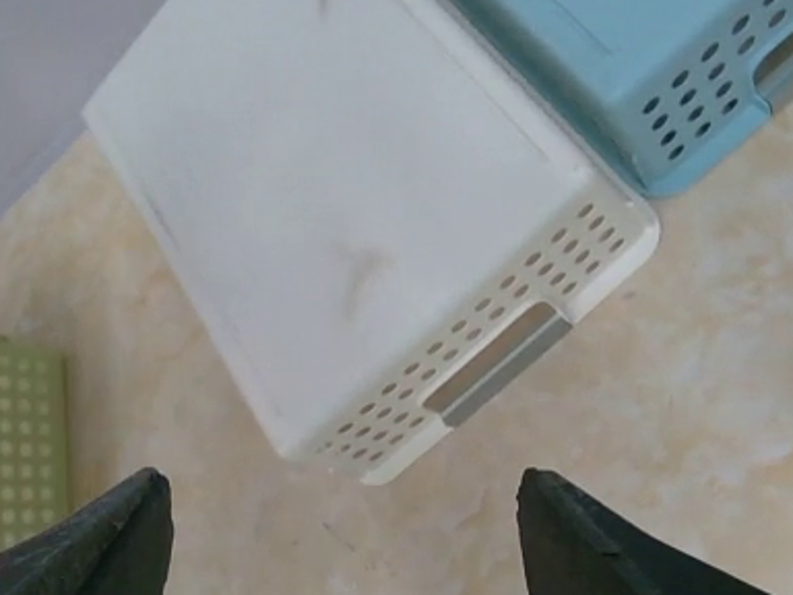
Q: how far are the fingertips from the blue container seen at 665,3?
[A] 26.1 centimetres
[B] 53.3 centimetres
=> A
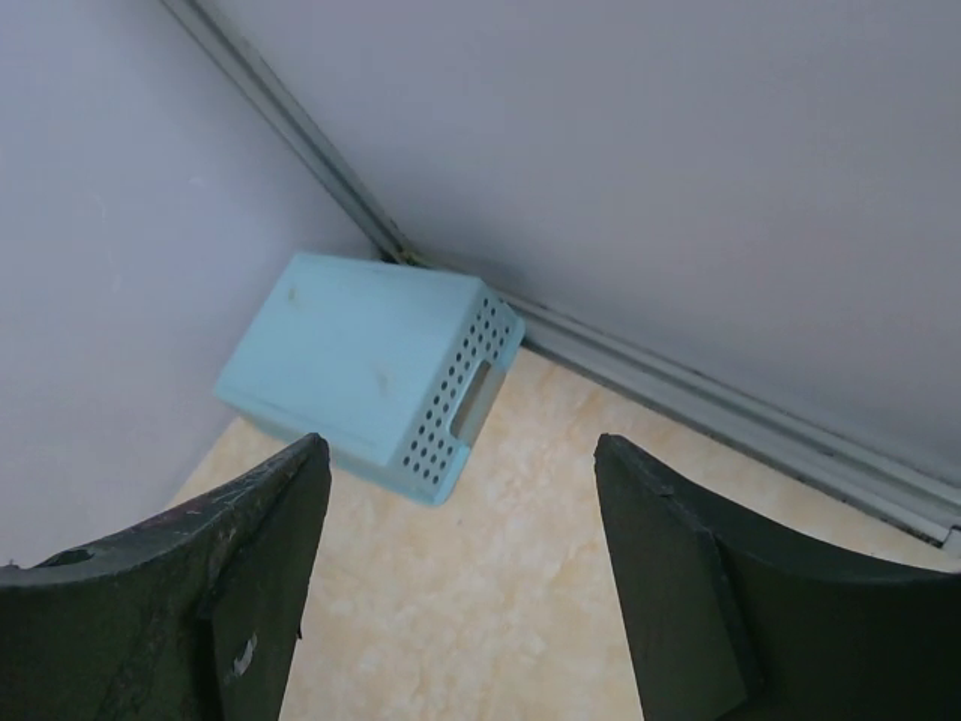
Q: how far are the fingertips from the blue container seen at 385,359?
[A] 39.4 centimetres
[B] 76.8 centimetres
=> A
